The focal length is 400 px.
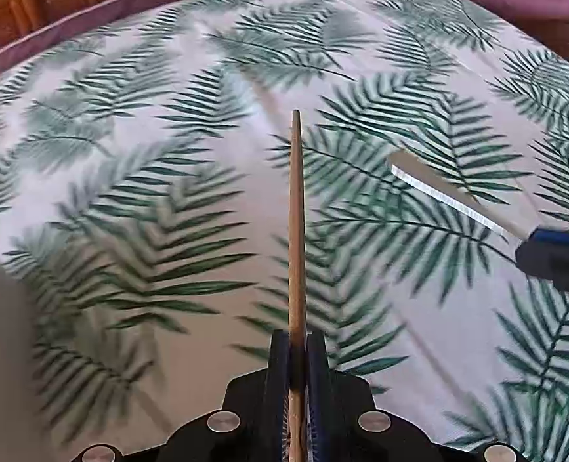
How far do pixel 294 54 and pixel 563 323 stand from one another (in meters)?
0.314

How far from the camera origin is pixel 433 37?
0.370 metres

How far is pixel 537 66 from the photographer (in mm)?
335

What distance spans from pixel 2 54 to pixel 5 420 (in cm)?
105.6

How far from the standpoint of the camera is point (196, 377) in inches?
7.06

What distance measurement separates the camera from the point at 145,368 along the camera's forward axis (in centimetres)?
18.3

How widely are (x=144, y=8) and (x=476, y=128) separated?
81.8 centimetres

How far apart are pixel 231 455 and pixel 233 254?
0.498 feet

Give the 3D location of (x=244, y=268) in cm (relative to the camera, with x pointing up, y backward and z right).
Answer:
(-2.0, -21.5, -2.1)

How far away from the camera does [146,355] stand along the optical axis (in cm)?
18.8

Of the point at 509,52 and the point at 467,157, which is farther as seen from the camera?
the point at 509,52

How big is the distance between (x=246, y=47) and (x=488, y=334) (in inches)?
13.16

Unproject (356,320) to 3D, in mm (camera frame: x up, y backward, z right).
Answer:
(-44, -191, 35)

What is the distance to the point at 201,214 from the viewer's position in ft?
0.787

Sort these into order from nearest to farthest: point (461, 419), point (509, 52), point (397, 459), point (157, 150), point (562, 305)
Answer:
point (397, 459)
point (461, 419)
point (562, 305)
point (157, 150)
point (509, 52)

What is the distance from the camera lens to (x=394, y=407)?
16.3cm

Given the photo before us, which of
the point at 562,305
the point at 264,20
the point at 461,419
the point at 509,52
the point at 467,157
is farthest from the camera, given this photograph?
the point at 264,20

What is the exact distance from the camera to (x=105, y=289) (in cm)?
21.3

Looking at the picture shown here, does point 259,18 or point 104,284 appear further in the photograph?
point 259,18

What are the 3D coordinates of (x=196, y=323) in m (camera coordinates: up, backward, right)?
(-0.047, -0.197, -0.045)

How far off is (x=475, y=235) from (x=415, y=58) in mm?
208

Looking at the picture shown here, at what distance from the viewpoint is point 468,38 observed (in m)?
0.369
